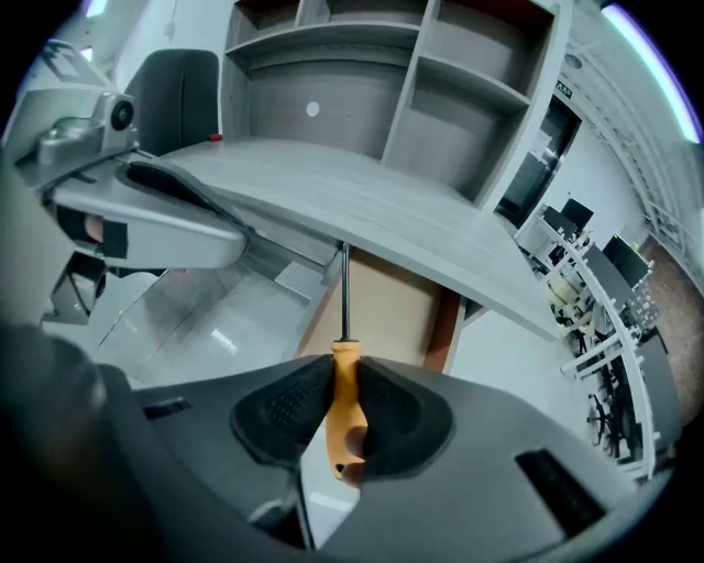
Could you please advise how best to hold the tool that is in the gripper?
Firmly by its handle, tip facing away.
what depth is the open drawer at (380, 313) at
0.256 m
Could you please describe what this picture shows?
A gripper holds a screwdriver with an orange handle above an open drawer in a grey desk with shelves, with another robotic device on the left and office desks in the background.
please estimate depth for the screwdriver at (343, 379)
0.103 m
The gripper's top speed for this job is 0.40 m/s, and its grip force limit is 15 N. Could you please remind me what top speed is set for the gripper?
It is 0.40 m/s.
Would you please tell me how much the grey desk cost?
I'm sorry, but the photo can't tell me the desk's price.
